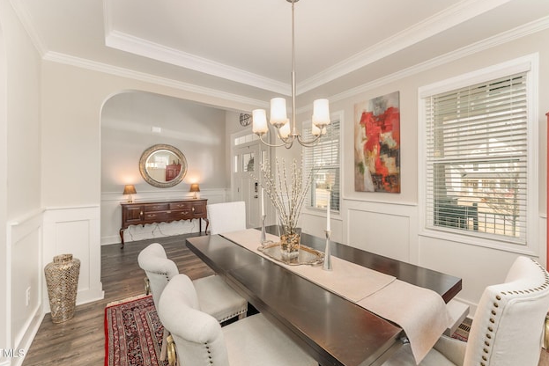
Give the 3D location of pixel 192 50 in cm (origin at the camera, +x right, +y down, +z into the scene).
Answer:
(-89, -144, 265)

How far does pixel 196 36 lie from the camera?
239cm

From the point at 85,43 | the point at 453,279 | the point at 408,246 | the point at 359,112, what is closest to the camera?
the point at 453,279

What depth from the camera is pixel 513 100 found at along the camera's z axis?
2011 mm

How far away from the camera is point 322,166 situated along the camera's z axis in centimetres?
385

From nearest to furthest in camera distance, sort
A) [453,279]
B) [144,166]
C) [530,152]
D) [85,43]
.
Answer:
[453,279]
[530,152]
[85,43]
[144,166]

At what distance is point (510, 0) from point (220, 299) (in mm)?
2902

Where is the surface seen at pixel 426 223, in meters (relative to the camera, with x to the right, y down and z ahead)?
(1.64, 0.44, 2.58)

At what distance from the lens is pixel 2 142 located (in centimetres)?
156

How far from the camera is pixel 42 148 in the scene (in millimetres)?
2375

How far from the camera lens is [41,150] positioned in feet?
7.77

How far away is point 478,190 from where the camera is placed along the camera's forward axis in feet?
7.29

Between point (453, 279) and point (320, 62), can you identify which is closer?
point (453, 279)

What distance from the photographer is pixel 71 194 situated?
2.52m

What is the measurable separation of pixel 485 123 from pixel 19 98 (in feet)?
12.6

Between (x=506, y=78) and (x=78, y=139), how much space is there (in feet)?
13.3

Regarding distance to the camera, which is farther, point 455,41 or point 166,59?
point 166,59

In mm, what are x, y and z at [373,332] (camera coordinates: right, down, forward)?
(385, 582, 939)

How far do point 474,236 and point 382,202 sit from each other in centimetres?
93

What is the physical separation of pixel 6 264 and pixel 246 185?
4.25 m

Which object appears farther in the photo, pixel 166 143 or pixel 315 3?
pixel 166 143

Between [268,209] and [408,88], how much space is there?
9.63 ft

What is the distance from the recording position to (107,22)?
209cm
